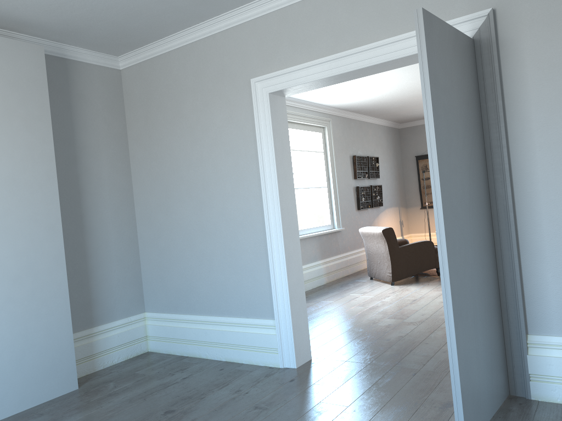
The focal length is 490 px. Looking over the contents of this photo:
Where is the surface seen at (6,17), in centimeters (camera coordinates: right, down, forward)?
(-194, -134, 343)

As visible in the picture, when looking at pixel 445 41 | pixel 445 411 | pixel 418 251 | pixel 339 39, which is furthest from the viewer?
pixel 418 251

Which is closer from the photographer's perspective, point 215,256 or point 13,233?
point 13,233

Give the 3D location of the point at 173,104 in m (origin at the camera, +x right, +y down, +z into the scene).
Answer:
(-0.94, -0.89, 4.22)

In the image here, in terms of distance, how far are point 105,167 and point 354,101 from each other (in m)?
4.42

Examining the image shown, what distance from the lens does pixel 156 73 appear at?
4.31 meters

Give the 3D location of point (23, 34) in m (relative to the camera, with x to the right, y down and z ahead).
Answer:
(-1.98, -1.33, 3.75)

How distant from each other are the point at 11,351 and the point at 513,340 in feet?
10.5

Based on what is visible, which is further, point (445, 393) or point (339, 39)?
point (339, 39)

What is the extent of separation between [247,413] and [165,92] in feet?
9.00

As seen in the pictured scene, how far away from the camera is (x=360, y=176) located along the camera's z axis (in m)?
8.60

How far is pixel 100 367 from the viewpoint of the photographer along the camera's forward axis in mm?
4103

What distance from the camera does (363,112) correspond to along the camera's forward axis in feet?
28.1

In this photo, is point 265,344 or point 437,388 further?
point 265,344

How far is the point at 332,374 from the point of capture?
342 centimetres

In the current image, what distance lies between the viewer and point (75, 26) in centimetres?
371

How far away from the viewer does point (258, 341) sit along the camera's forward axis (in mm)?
3782

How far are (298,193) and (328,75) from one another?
987 inches

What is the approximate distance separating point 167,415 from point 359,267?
5.69 meters

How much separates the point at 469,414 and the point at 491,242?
96 cm

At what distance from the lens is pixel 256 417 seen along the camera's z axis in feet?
9.33

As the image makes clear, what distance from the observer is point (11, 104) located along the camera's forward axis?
3.43 metres

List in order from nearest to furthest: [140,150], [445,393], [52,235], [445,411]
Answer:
1. [445,411]
2. [445,393]
3. [52,235]
4. [140,150]
